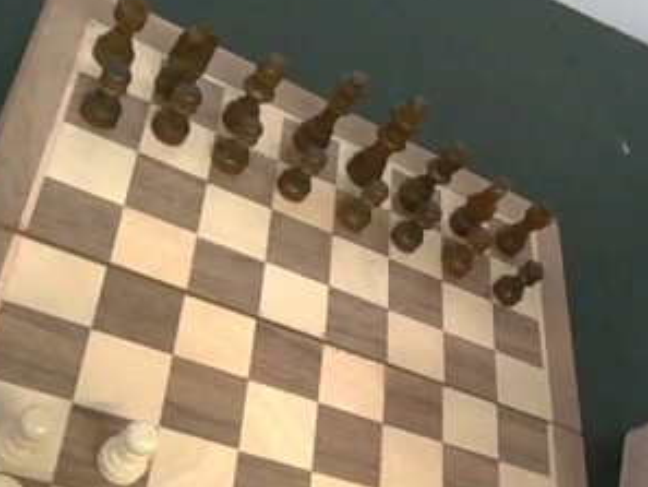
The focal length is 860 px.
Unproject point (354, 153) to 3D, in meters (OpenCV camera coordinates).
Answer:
(0.016, -0.043, 0.435)

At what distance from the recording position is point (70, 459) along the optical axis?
27.9 centimetres

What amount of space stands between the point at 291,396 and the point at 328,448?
25mm

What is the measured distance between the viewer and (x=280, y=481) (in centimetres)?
31.2

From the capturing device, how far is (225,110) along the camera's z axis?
0.397 meters

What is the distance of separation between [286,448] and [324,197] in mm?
131

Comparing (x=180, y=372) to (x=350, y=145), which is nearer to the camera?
(x=180, y=372)

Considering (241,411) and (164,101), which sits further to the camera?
(164,101)

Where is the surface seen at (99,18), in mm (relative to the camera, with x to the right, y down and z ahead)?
(-97, -96, 395)

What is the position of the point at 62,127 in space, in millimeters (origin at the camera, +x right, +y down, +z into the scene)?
(-102, -44, 353)

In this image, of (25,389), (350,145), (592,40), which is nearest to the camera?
(25,389)

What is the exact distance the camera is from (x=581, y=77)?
0.656 metres

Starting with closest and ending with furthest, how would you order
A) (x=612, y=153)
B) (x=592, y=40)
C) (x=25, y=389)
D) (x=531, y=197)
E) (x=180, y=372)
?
(x=25, y=389), (x=180, y=372), (x=531, y=197), (x=612, y=153), (x=592, y=40)

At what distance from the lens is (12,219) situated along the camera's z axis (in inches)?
12.54

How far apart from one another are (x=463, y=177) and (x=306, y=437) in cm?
19.6

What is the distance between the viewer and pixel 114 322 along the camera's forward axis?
1.036 feet

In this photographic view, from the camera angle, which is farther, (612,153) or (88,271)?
(612,153)

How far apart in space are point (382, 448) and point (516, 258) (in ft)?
0.510

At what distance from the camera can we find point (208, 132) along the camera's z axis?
1.286ft

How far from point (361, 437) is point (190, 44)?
0.572ft

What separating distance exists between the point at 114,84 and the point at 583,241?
31.8 centimetres

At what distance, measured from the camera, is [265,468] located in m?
0.312

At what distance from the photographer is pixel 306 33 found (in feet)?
1.670
